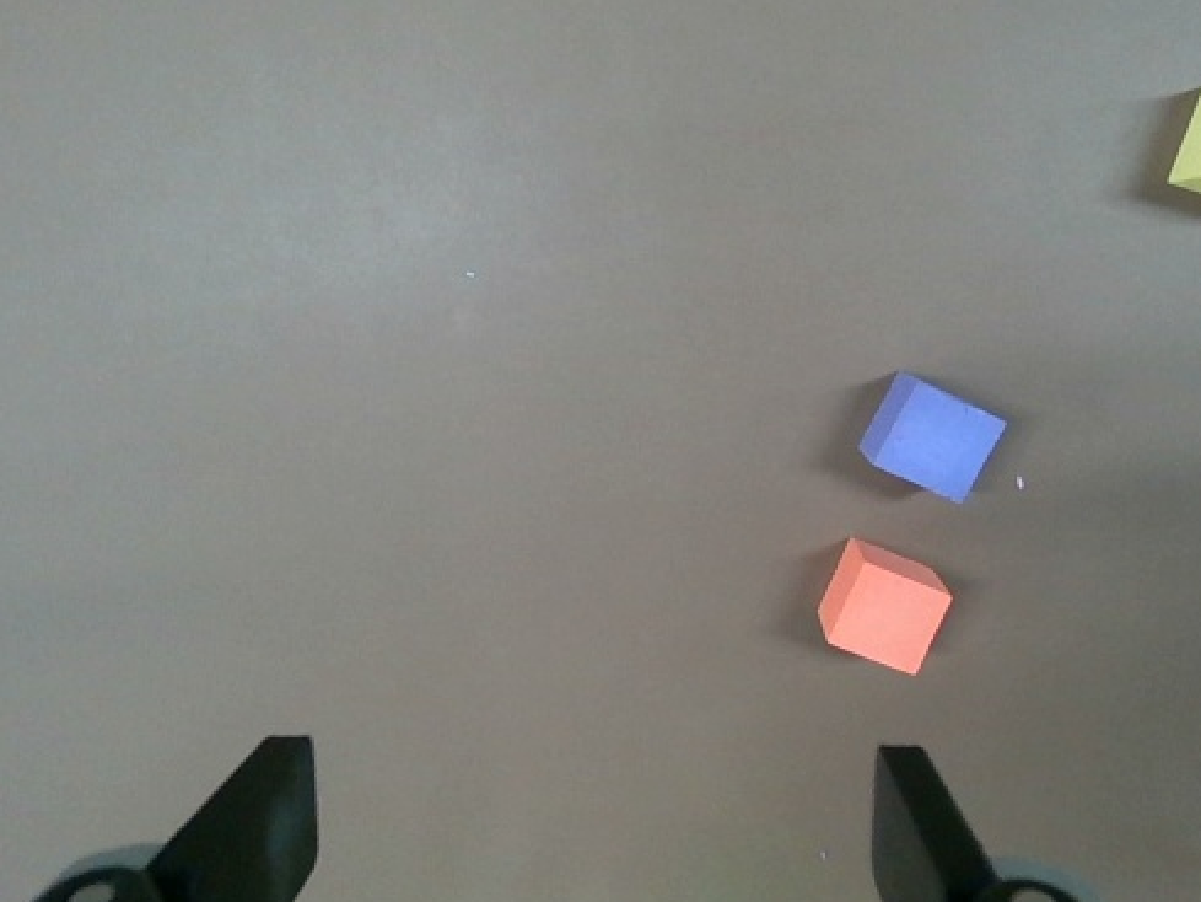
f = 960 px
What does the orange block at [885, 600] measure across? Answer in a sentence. The estimated width of the orange block at [885, 600] is 73 mm.
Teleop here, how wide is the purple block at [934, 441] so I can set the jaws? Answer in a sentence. For the purple block at [934, 441], the width is 72 mm.
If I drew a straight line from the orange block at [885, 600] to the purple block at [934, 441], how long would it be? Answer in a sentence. The orange block at [885, 600] and the purple block at [934, 441] sit about 109 mm from each other.
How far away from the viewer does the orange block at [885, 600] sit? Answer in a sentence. Along the camera's viewing axis, the orange block at [885, 600] is 614 mm out.
